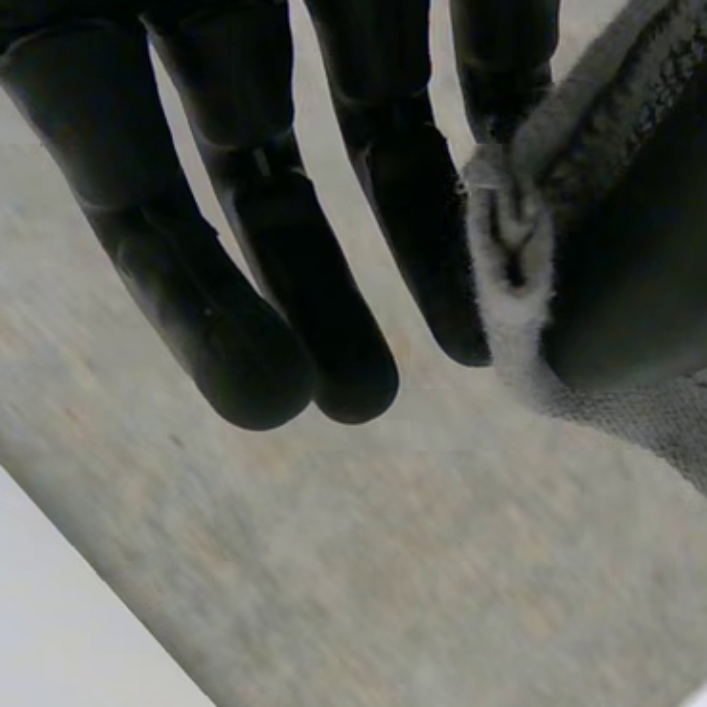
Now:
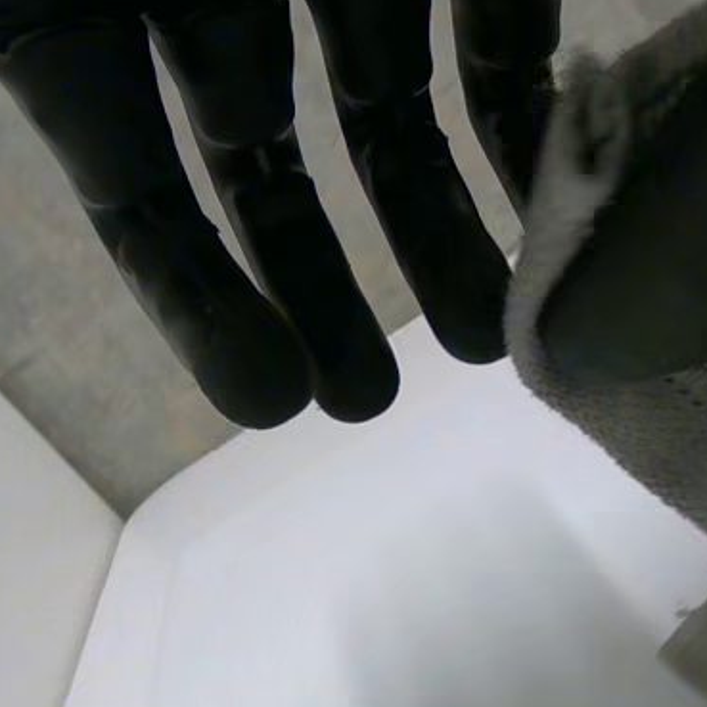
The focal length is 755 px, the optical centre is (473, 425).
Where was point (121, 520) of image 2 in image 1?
out of view
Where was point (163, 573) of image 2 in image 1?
out of view
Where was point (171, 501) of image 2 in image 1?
out of view
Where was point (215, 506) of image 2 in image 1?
out of view
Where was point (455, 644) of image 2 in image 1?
out of view
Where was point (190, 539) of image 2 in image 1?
out of view
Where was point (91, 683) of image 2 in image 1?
out of view
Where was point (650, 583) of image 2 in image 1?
out of view
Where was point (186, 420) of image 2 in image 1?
out of view
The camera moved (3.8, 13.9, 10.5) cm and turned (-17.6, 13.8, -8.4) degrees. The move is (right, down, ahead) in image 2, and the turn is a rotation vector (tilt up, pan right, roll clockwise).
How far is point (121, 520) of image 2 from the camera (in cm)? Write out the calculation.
Match in image 1: out of view, so can't triangulate
Depth ≈ 60.6 cm
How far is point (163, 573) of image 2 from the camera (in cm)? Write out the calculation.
Match in image 1: out of view, so can't triangulate
Depth ≈ 46.1 cm
